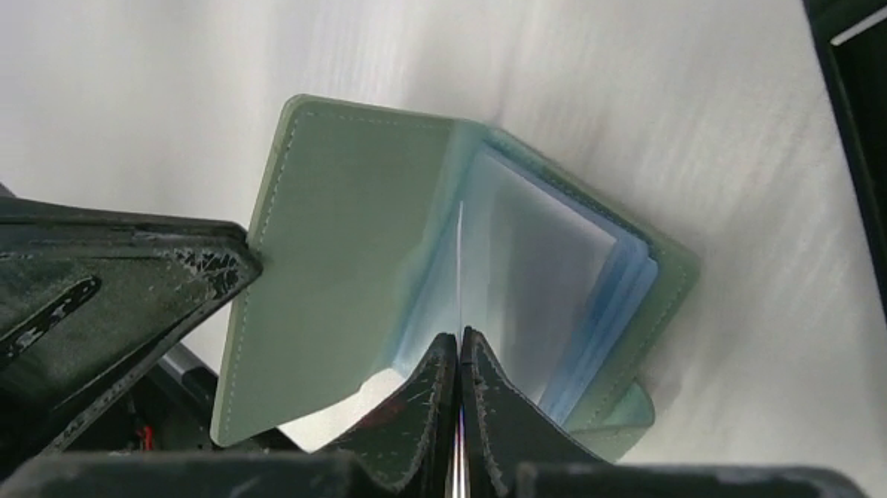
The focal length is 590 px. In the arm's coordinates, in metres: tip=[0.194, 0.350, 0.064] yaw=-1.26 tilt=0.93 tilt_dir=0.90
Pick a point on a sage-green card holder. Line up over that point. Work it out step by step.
Sage-green card holder: at (405, 226)
Spot straight below the gripper: (533, 318)
Offset right in the picture ≈ -0.035 m
Offset up in the picture ≈ 0.027 m
Picture right, in the arm's axes = (cos(yaw), sin(yaw)) = (cos(-1.26), sin(-1.26)) = (0.306, -0.952)
Picture up, in the arm's axes = (-sin(yaw), cos(yaw)) = (0.952, 0.306)
Move = offset right × picture right + offset up × picture up = -0.035 × (0.306, -0.952) + 0.027 × (0.952, 0.306) = (0.015, 0.042) m
New position = tip + move = (0.194, 0.350) + (0.015, 0.042) = (0.209, 0.392) m
Distance to move = √(0.015² + 0.042²) = 0.045 m
Lined up before the move (within 0.02 m)? 0.045 ≥ 0.02, so no
